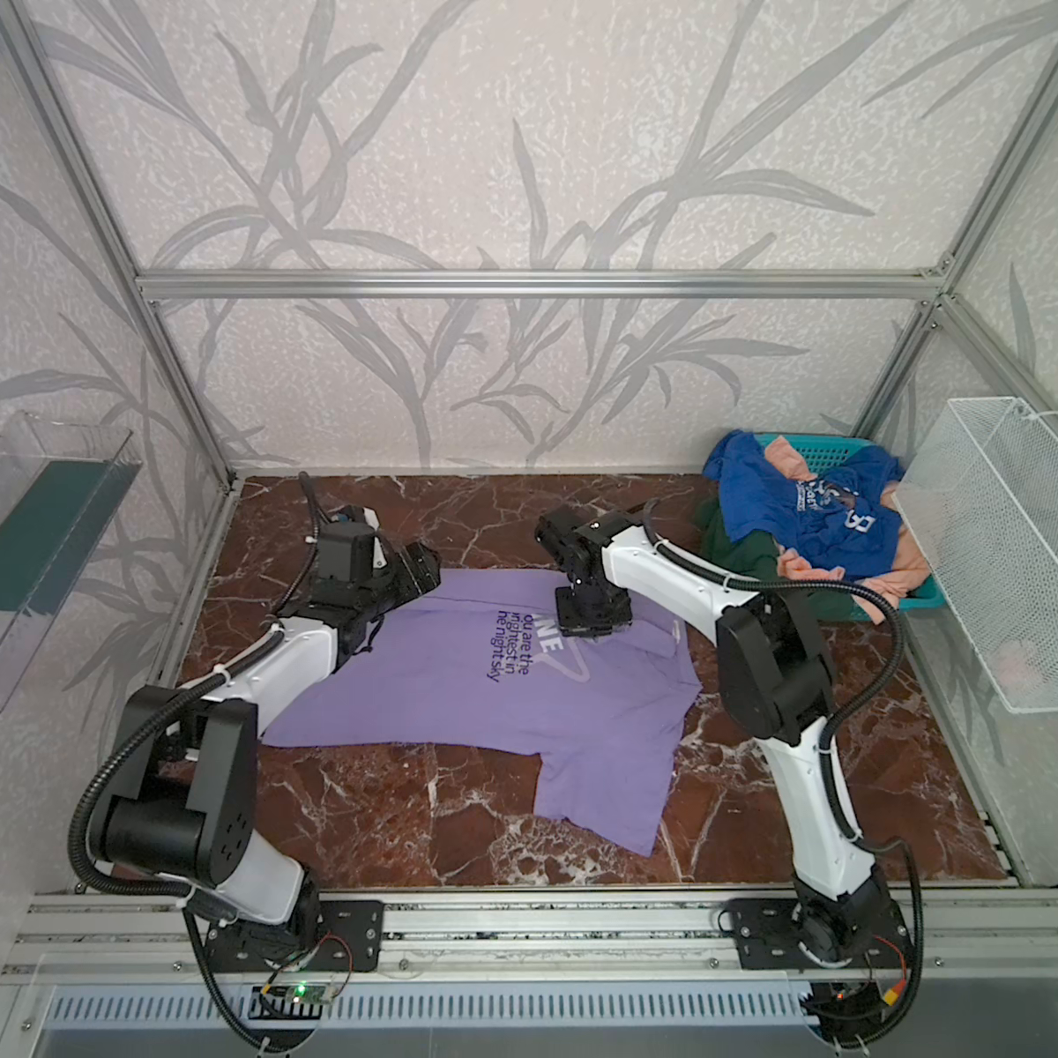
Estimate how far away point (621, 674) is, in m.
0.97
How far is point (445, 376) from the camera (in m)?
1.13
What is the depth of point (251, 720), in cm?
47.6
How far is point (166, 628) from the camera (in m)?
1.08
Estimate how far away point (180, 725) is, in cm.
49.8
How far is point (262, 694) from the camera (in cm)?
51.7
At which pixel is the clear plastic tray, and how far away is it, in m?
(52, 488), 0.783 m
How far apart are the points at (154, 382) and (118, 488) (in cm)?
38.0
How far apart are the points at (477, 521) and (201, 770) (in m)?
0.76
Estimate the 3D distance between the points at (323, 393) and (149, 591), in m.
0.43
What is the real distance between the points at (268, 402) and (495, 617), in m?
0.56
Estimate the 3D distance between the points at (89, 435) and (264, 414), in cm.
32.9
